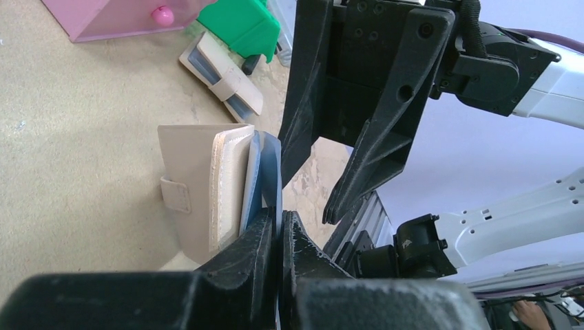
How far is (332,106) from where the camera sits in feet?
0.716

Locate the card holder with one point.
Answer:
(200,193)

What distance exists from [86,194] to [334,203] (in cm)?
16.6

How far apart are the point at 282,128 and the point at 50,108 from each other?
16.1cm

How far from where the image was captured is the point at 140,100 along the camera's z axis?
264mm

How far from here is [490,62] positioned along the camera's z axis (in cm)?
22.3

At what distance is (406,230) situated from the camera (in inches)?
17.73

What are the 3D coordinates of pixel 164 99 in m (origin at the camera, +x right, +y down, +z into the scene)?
(-0.128, -0.066, 0.289)

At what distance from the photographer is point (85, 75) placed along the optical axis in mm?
230

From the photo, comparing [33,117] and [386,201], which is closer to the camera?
[33,117]

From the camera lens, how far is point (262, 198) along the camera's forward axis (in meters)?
0.135

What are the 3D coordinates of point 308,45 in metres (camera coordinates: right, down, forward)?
(0.008, -0.075, 0.183)

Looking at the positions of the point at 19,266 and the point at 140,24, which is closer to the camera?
the point at 19,266

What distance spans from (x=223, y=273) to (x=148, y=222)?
18.3 cm

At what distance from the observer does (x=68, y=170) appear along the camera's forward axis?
195mm

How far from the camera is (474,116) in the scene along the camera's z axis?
2.056 feet

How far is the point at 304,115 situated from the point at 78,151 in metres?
0.159

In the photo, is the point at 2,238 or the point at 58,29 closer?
the point at 2,238
